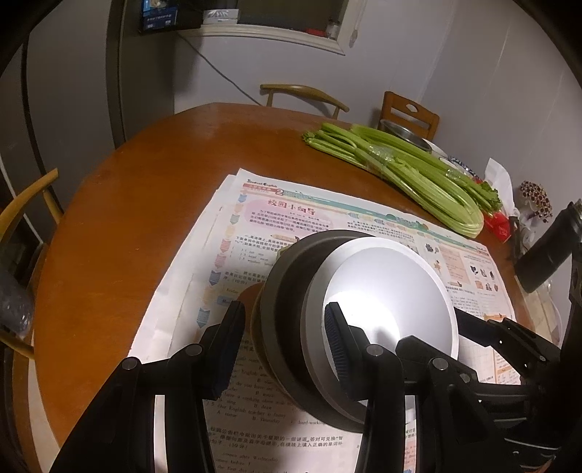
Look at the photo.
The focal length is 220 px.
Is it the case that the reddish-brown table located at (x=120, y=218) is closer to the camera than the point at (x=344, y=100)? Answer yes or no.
Yes
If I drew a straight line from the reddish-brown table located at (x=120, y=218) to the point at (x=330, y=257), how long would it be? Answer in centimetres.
24.6 centimetres
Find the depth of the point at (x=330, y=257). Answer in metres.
0.117 metres
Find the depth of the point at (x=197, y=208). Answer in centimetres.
24.9 centimetres
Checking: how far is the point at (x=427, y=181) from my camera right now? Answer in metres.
0.348 metres
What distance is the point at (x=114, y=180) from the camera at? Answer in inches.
9.9 inches
